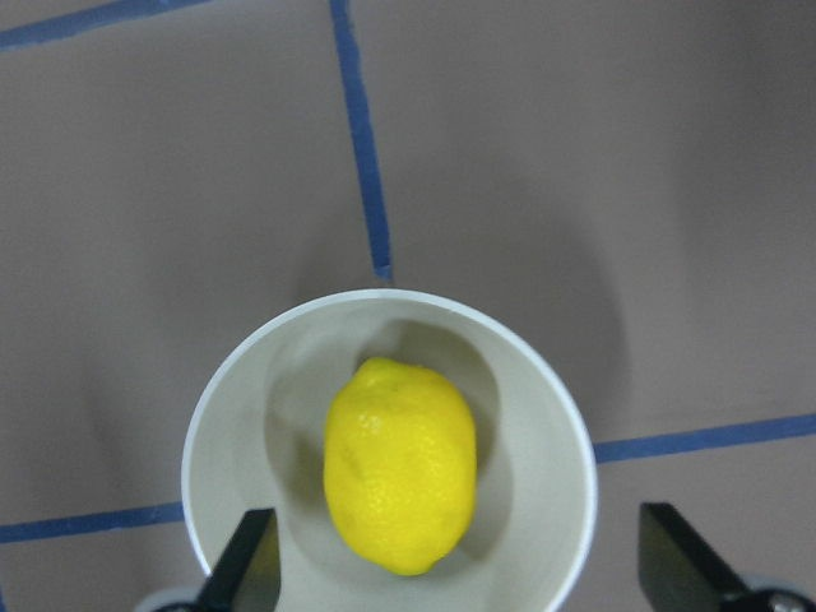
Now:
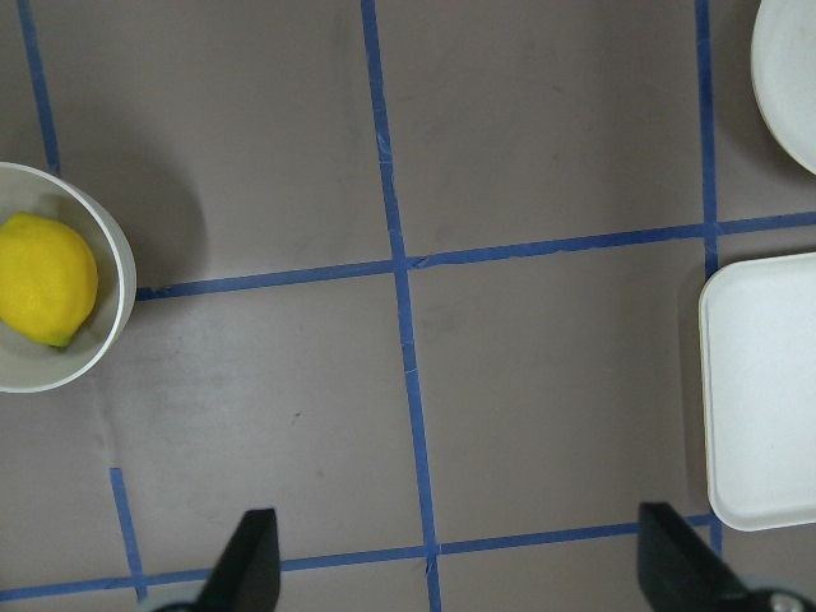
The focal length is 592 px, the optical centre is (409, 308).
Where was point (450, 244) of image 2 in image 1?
out of view
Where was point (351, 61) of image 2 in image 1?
out of view
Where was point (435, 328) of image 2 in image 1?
out of view
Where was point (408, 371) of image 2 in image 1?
out of view
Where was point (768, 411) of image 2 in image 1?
out of view
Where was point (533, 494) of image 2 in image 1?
out of view
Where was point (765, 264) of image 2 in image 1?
out of view
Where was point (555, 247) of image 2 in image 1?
out of view
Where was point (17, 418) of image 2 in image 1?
out of view
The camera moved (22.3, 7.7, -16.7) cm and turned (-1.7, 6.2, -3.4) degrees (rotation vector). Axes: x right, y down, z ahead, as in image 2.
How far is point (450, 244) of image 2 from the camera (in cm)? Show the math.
In image 1: out of view, so can't triangulate
Estimated depth ≈ 44.6 cm
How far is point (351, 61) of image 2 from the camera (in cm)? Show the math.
In image 1: out of view, so can't triangulate
Estimated depth ≈ 42.2 cm
